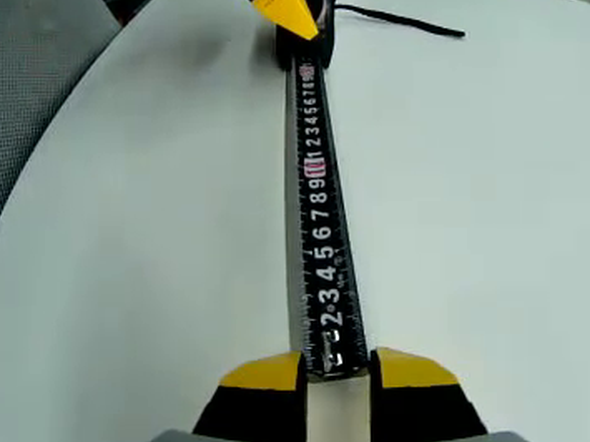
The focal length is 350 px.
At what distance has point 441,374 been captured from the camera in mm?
84

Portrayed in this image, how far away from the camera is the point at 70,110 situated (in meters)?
0.250

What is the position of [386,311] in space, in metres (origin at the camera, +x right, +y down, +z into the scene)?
(0.039, 0.040, 0.146)

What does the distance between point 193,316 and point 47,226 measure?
0.119 metres

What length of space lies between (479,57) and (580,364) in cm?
28.2

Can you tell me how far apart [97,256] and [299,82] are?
16.5 cm

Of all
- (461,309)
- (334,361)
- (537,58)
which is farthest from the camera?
(537,58)

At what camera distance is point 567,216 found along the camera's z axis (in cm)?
16.6

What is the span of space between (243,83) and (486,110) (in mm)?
185

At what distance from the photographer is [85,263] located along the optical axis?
0.165 meters

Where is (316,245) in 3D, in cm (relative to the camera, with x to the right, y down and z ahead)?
(0.9, 1.0, 15.0)

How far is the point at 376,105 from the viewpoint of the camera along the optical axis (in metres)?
0.229

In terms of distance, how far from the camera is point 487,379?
0.122 metres

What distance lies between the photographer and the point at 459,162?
19.5 cm

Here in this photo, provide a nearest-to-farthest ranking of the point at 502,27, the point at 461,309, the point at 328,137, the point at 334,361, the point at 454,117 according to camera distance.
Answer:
the point at 334,361 → the point at 461,309 → the point at 328,137 → the point at 454,117 → the point at 502,27

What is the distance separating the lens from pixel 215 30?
0.314 meters

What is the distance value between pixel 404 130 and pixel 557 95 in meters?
0.178

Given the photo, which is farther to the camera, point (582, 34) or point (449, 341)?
point (582, 34)

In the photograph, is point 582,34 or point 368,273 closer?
point 368,273

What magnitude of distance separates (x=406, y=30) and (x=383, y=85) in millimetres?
117

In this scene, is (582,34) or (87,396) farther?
(582,34)

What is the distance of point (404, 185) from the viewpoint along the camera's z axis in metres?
0.186

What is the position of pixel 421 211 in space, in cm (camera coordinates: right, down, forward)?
(6.6, -0.4, 17.5)
